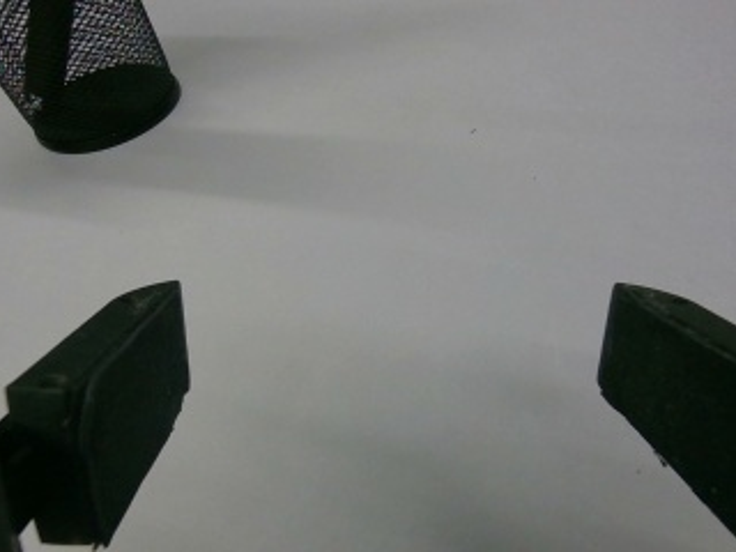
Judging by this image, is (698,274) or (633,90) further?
(633,90)

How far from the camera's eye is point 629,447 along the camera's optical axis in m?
0.132

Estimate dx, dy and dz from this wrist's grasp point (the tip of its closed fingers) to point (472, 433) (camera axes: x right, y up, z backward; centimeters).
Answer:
(2.4, -3.7, -2.6)

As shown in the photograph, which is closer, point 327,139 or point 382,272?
point 382,272

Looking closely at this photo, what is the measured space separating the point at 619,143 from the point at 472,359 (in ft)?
0.400

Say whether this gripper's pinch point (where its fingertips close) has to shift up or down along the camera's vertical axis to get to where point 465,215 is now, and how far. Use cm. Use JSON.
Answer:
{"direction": "up", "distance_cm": 3.0}

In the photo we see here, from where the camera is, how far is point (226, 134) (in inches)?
9.79

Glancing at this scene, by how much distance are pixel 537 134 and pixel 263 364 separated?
152 millimetres

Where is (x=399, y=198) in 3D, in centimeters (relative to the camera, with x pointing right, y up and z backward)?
(1.2, 3.1, -20.3)

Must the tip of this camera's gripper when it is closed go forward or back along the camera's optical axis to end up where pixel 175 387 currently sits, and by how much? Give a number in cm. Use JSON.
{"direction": "back", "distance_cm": 2.3}

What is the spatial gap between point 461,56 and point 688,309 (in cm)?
22.4

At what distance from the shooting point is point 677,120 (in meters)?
0.215

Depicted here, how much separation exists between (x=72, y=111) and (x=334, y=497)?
0.221 m

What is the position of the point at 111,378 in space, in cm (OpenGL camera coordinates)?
(-3.5, -1.4, -6.6)

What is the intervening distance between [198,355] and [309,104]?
0.150 meters

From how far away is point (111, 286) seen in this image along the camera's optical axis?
190 mm

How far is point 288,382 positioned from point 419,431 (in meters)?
0.043

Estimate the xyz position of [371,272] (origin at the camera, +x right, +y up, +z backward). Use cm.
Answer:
(0.1, 0.1, -18.0)

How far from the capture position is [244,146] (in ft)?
0.787

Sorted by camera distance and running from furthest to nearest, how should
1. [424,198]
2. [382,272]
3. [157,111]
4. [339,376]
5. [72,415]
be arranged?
[157,111], [424,198], [382,272], [339,376], [72,415]

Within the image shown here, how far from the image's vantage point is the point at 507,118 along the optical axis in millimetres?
230

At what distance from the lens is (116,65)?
23.5 cm

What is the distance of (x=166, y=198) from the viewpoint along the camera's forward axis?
0.221m

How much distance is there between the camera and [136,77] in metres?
0.246

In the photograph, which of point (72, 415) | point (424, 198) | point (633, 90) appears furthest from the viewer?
point (633, 90)

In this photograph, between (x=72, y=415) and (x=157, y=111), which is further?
(x=157, y=111)

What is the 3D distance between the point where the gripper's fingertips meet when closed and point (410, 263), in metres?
0.070
